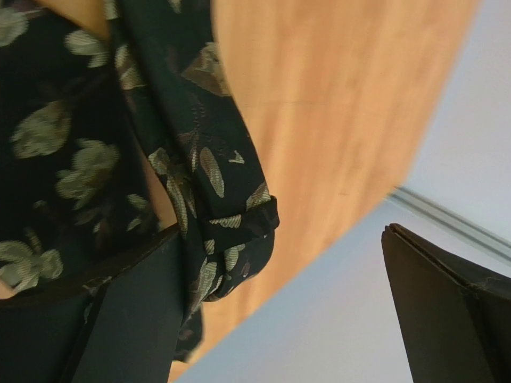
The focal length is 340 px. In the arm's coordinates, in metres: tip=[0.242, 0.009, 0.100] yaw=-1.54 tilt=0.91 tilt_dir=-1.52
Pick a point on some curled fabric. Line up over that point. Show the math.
Curled fabric: pixel (189, 128)
Going straight down, the gripper lands at: (165, 149)
Gap right in the image ≈ -0.007 m (measured parallel to the ground, though from here the point appears right of the landing spot)
Gap up in the image ≈ 0.040 m
Image right, in the arm's axes = (cos(yaw), sin(yaw)) = (cos(-1.54), sin(-1.54)) = (0.031, -1.000)
Image up, in the arm's axes = (-sin(yaw), cos(yaw)) = (1.000, 0.031)
Move = gap right × image right + gap up × image up = -0.007 × (0.031, -1.000) + 0.040 × (1.000, 0.031) = (0.040, 0.008) m
New position = tip + move = (0.242, 0.009) + (0.040, 0.008) = (0.282, 0.017) m
Length of the move = √(0.040² + 0.008²) = 0.041 m
Already lined up (within 0.02 m)? 0.041 ≥ 0.02, so no
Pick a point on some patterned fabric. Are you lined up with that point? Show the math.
Patterned fabric: pixel (66, 97)
Going straight down, the gripper lands at: (165, 149)
Gap right in the image ≈ -0.030 m
Gap up in the image ≈ 0.049 m
Image right, in the arm's axes = (cos(yaw), sin(yaw)) = (cos(-1.54), sin(-1.54)) = (0.031, -1.000)
Image up, in the arm's axes = (-sin(yaw), cos(yaw)) = (1.000, 0.031)
Move = gap right × image right + gap up × image up = -0.030 × (0.031, -1.000) + 0.049 × (1.000, 0.031) = (0.048, 0.032) m
New position = tip + move = (0.242, 0.009) + (0.048, 0.032) = (0.290, 0.041) m
Length of the move = √(0.048² + 0.032²) = 0.058 m
Lined up (within 0.02 m)? 0.058 ≥ 0.02, so no
